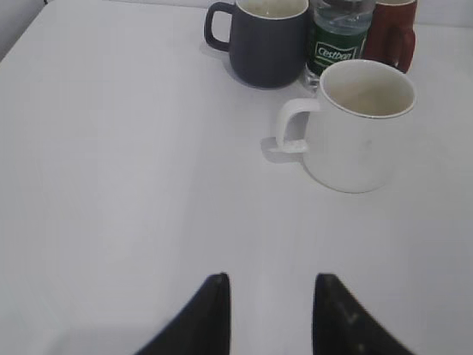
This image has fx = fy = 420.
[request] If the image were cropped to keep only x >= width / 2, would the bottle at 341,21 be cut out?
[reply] No
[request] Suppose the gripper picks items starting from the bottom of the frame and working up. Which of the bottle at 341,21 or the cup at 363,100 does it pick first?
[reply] The cup
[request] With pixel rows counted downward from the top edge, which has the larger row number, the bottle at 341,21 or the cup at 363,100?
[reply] The cup
